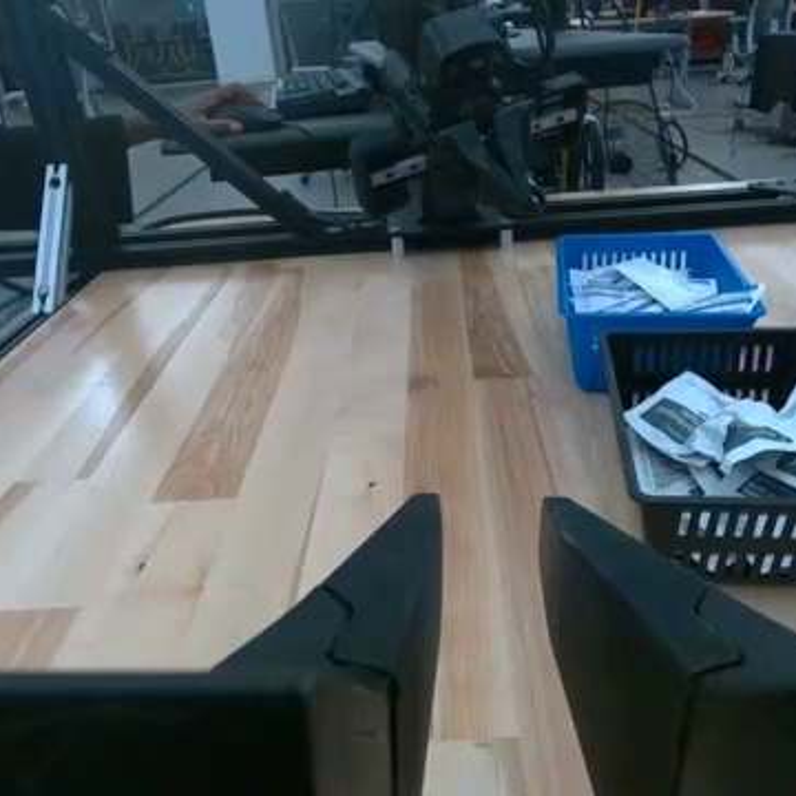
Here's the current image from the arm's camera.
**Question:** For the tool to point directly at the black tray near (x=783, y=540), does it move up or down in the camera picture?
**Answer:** Down

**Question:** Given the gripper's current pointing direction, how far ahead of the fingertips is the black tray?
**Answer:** 5.5 inches

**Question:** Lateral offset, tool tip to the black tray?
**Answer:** 4.9 inches right

